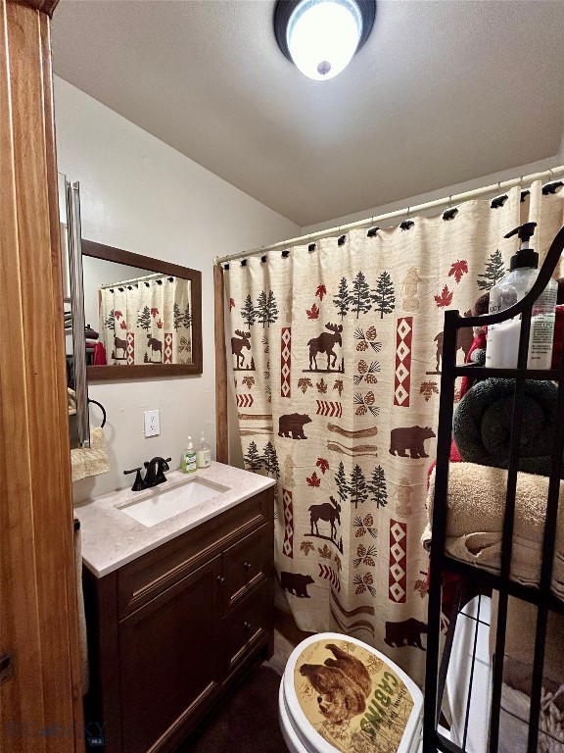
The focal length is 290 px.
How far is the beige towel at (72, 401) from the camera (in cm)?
64.8
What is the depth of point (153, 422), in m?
1.395
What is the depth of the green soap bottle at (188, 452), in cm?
147.3
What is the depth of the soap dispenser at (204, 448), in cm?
153.2
